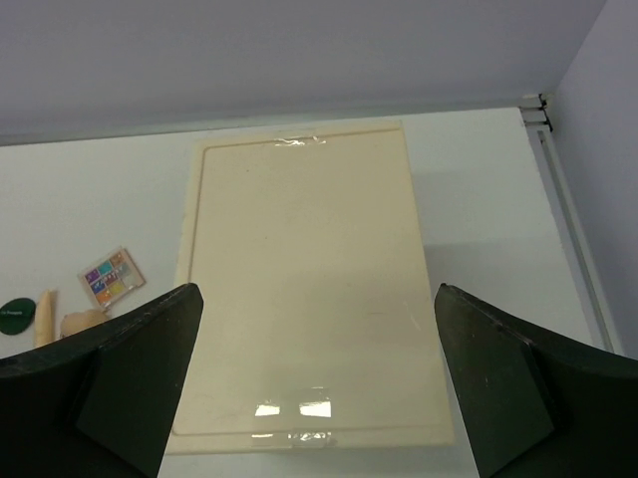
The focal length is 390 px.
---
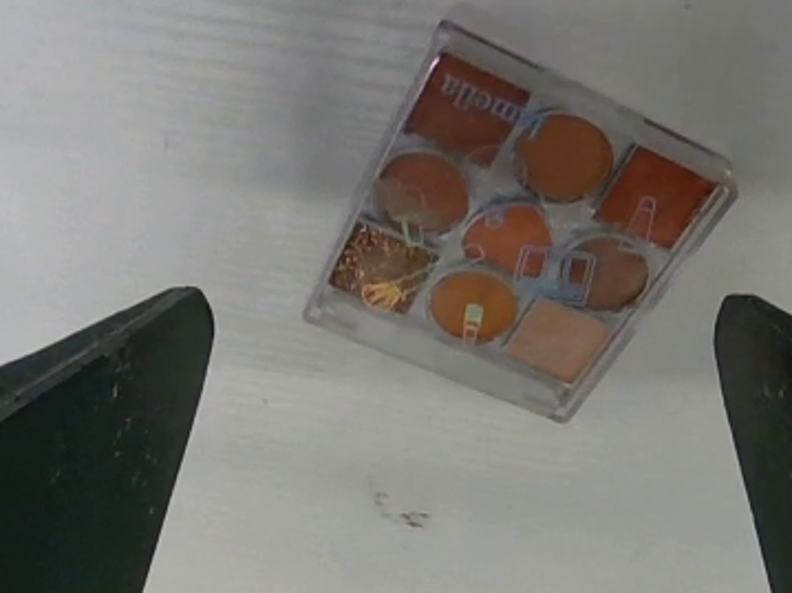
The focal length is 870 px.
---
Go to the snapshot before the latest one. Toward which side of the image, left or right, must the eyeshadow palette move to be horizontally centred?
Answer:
Right.
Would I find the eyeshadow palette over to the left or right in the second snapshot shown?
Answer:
Right.
